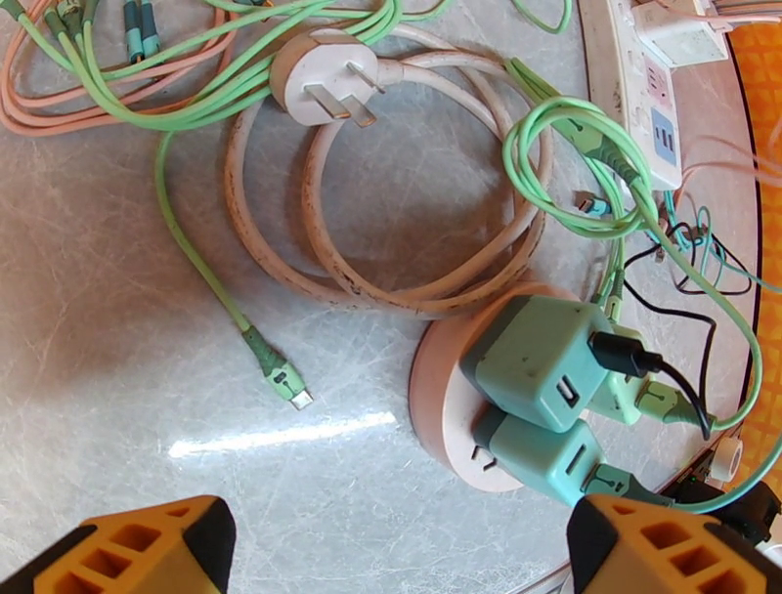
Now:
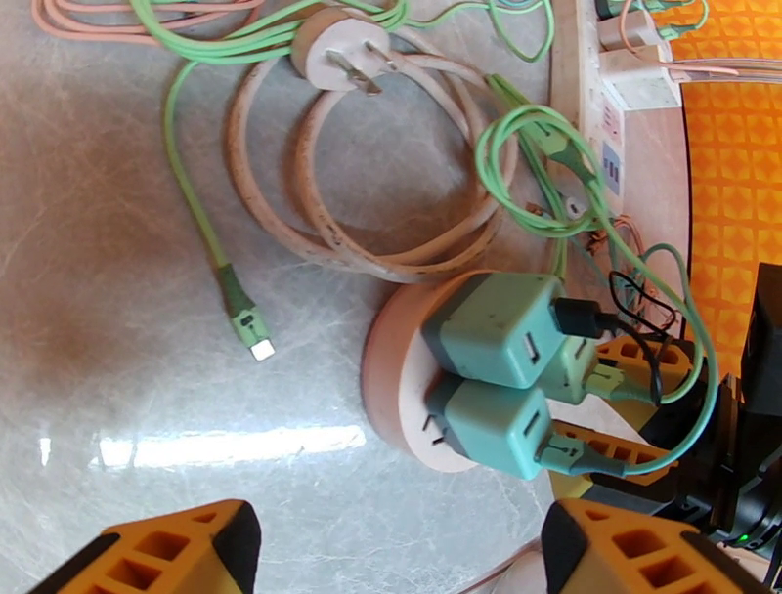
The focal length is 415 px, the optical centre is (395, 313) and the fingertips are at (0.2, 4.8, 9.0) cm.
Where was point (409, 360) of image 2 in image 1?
[450, 397]
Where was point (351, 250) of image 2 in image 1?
[373, 297]
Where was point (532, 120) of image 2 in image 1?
[558, 117]
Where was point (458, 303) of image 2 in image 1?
[493, 339]
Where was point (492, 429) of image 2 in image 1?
[534, 469]
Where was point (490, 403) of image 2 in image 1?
[532, 442]
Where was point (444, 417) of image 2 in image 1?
[490, 450]
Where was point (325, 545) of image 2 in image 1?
[387, 560]
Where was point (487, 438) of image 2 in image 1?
[531, 475]
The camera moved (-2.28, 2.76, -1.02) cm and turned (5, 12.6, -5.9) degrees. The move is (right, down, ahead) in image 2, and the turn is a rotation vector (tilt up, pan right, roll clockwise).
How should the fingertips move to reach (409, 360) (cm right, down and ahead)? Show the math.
Same point in image 1: (450, 397)
Lens distortion: small
With the camera's turn undone = (450, 397) rotated by (-5, -12.6, 5.9) degrees = (348, 436)
Parallax in y = 436 - 360 = 76 px
Pixels from centre = 436 - 313 = 123 px
Depth = (focal length * move down - pixels from centre * move ahead) / parallax = (415 * 2.76 - 123 * (-1.02)) / 76 = (1145.4 - (-125.46)) / 76 = 1270.86 / 76 = 16.7 cm
Right of the camera = (x - centre x) * depth / focal length = (409 - 395) * 16.7 / 415 = 0.6 cm
Down from the camera = (y - centre y) * depth / focal length = (360 - 313) * 16.7 / 415 = 1.9 cm
Offset = (right, down, depth) - fingertips = (0.6, 1.9, 16.7) - (0.2, 4.8, 9.0) = (0.4, -2.9, 7.7) cm
Between the fingers? no
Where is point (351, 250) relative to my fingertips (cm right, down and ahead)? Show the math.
Same point in image 1: (373, 297)
Lens distortion: small
With the camera's turn undone = (373, 297) rotated by (-5, -12.6, 5.9) degrees = (279, 326)
Parallax in y = 326 - 250 = 76 px
Pixels from centre = 326 - 313 = 13 px
Depth = (focal length * move down - pixels from centre * move ahead) / parallax = (415 * 2.76 - 13 * (-1.02)) / 76 = (1145.4 - (-13.26)) / 76 = 1158.66 / 76 = 15.2 cm
Right of the camera = (x - centre x) * depth / focal length = (351 - 395) * 15.2 / 415 = -1.6 cm
Down from the camera = (y - centre y) * depth / focal length = (250 - 313) * 15.2 / 415 = -2.3 cm
Offset = (right, down, depth) - fingertips = (-1.6, -2.3, 15.2) - (0.2, 4.8, 9.0) = (-1.8, -7.1, 6.2) cm
Between the fingers? no
